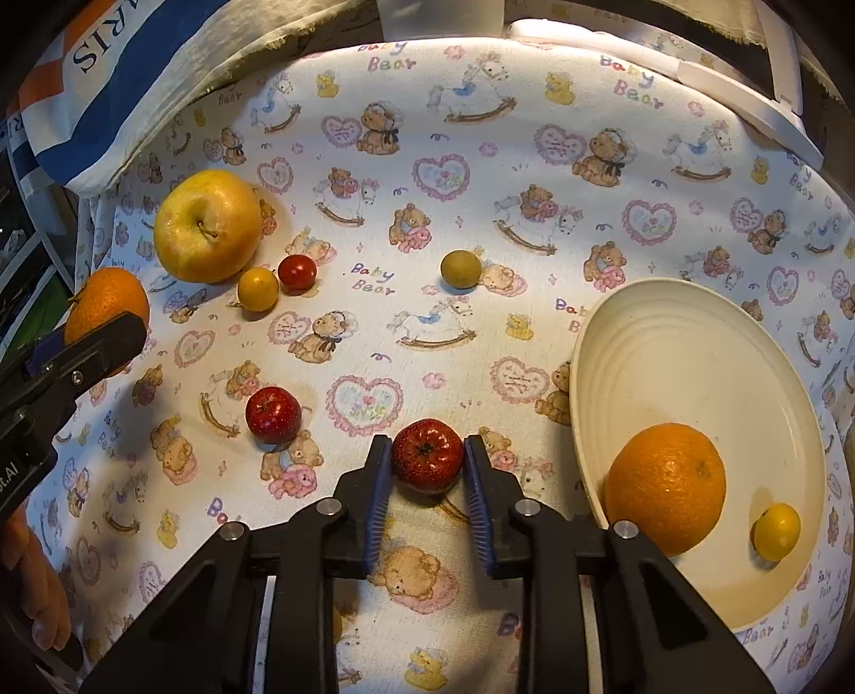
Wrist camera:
Using clock directions with 12 straight ahead, is the cream plate at (x=695, y=331) nearer 9 o'clock or 3 o'clock for someone behind the camera facing the same way? 3 o'clock
Swinging the camera right or left: which one points it more at the cream plate at (x=695, y=331)? Right
